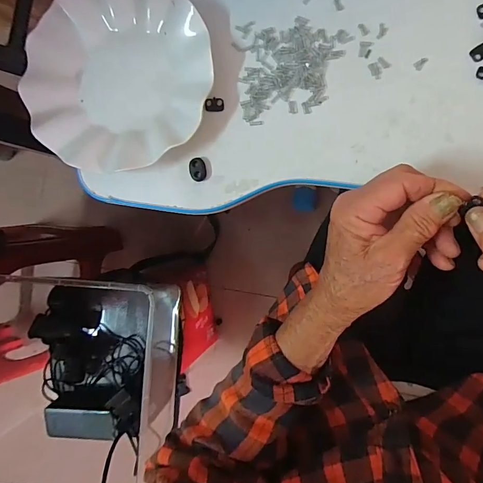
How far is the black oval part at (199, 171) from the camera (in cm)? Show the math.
Endpoints: (198, 157), (198, 182)
Actual size ≈ 2.3 cm
Size in pixels = 182 − 157 = 25 px
Focal length ≈ 360 px
Depth = focal length × actual size / size in pixels = 360 × 2.3 / 25 = 33.1 cm
